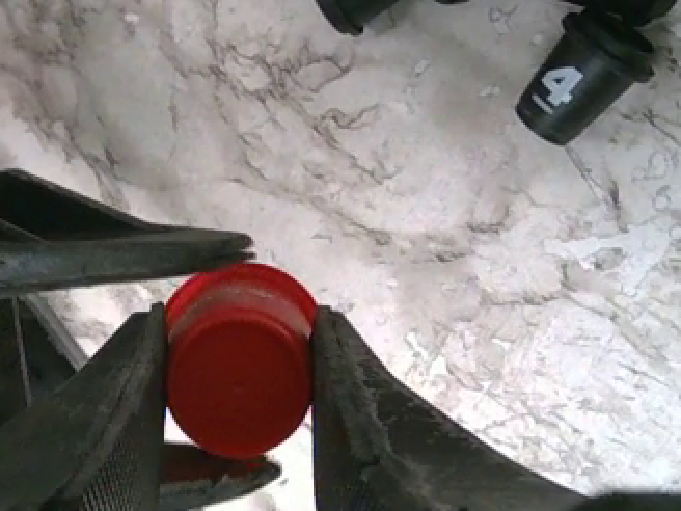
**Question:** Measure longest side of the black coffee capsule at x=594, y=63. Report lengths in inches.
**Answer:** 1.8

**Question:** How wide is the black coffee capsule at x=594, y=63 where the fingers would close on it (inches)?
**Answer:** 1.1

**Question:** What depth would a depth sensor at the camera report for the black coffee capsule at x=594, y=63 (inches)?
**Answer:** 10.7

